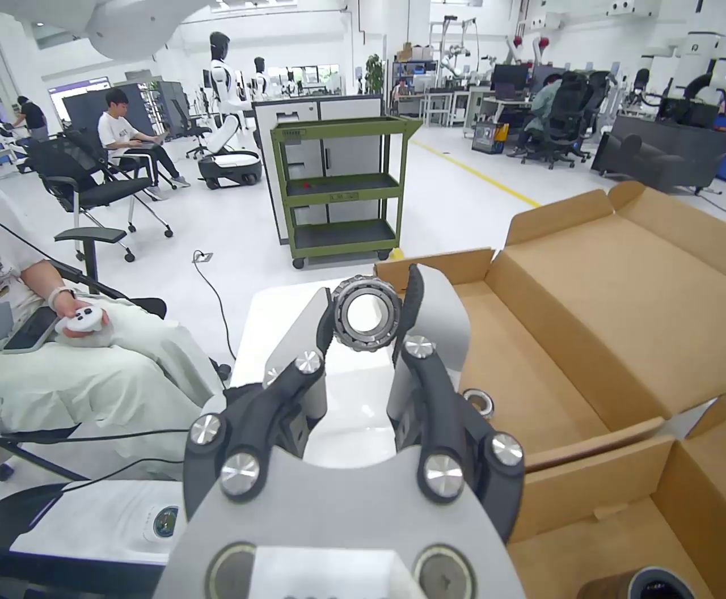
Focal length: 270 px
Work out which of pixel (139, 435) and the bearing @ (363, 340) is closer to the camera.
The closer one is the bearing @ (363, 340).

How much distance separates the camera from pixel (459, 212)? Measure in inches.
Looks like 81.3 in.

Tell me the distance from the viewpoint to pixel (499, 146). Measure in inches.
Somewhere near 135.7 in.

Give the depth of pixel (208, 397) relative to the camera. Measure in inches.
Close to 27.4 in.

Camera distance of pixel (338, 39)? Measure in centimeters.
471.3 cm.

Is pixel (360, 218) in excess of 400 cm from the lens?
Nope.

